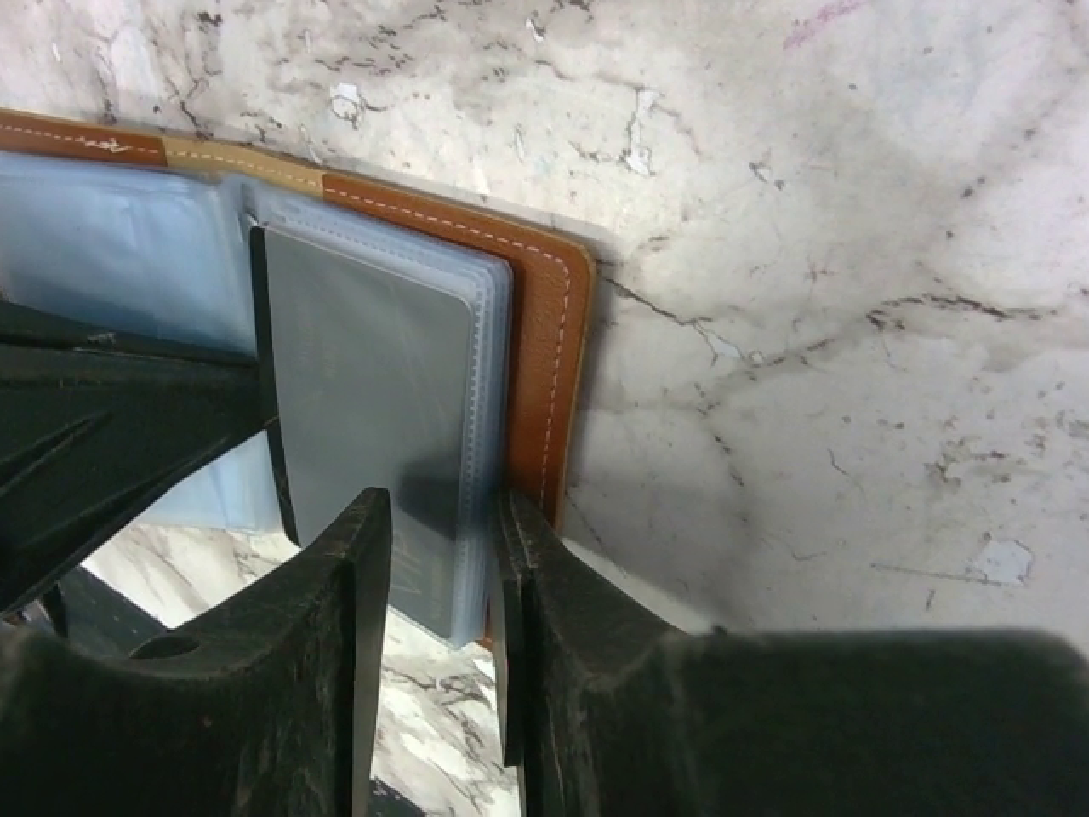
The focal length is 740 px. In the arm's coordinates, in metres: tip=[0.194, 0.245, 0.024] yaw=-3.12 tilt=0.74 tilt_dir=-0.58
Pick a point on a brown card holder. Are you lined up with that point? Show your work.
Brown card holder: at (552, 264)
Going straight down, the gripper lands at: (441, 504)
Error right in the picture ≈ 0.019 m
Error up in the picture ≈ 0.052 m
Picture right, in the arm's axes = (cos(yaw), sin(yaw)) = (cos(-3.12), sin(-3.12)) = (-1.000, -0.022)
Picture up, in the arm's axes = (-sin(yaw), cos(yaw)) = (0.022, -1.000)
Move = error right × picture right + error up × picture up = 0.019 × (-1.000, -0.022) + 0.052 × (0.022, -1.000) = (-0.018, -0.052) m
New position = tip + move = (0.194, 0.245) + (-0.018, -0.052) = (0.176, 0.193) m
Distance to move = √((-0.018)² + (-0.052)²) = 0.055 m
Lined up (within 0.02 m)? 0.055 ≥ 0.02, so no
